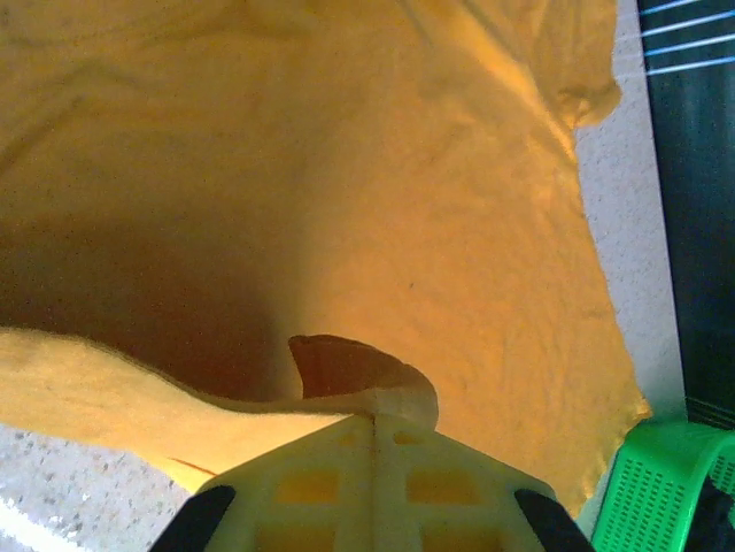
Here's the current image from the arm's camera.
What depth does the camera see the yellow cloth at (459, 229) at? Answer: The depth is 326 millimeters.
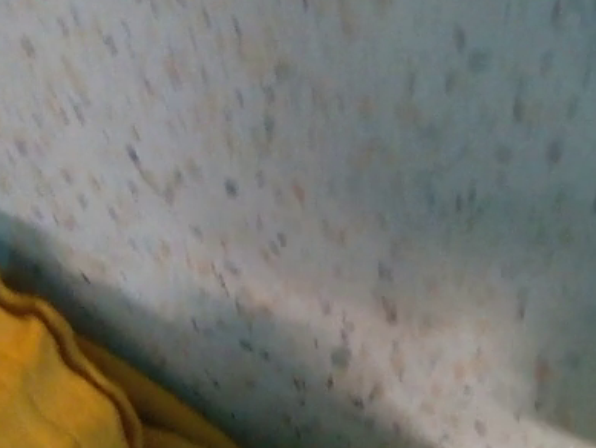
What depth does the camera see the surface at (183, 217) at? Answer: The depth is 127 millimeters.
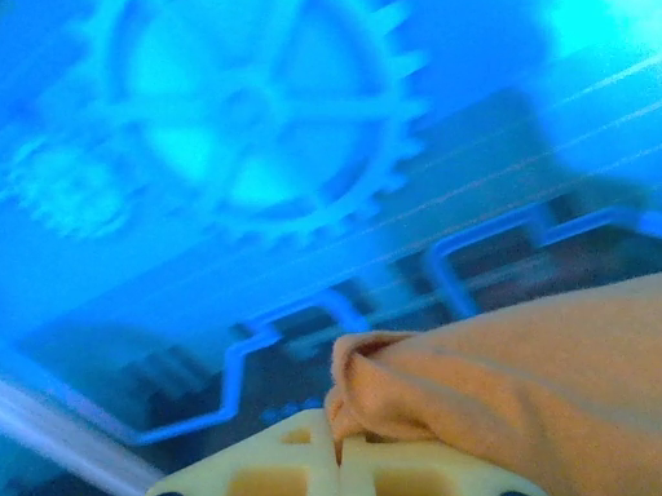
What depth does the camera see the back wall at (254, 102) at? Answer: The depth is 408 millimeters.
